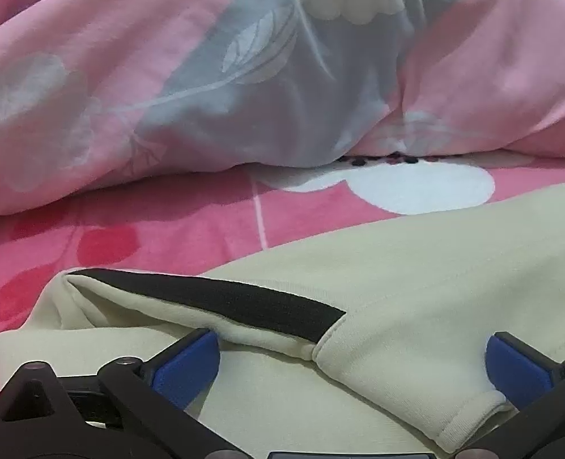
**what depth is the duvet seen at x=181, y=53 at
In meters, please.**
0.236

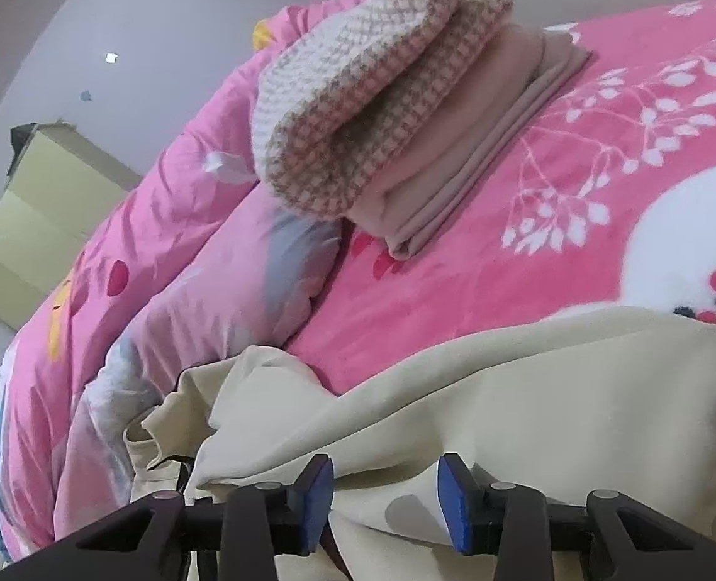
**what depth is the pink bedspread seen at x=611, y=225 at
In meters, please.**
0.184

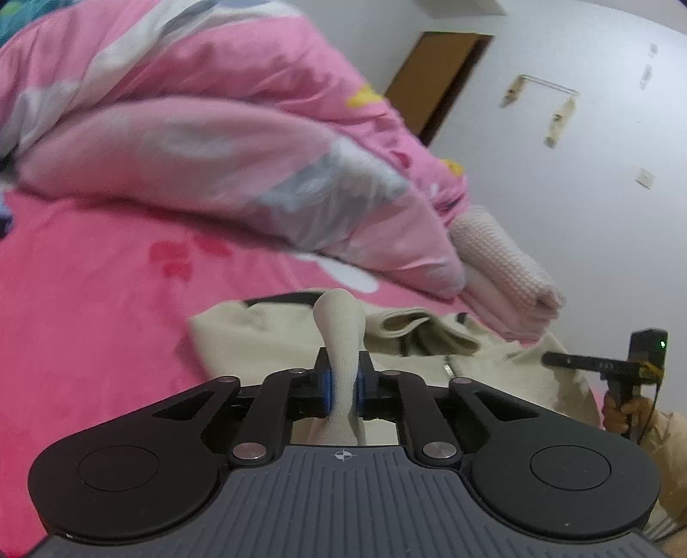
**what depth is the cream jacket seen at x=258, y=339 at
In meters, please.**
0.199

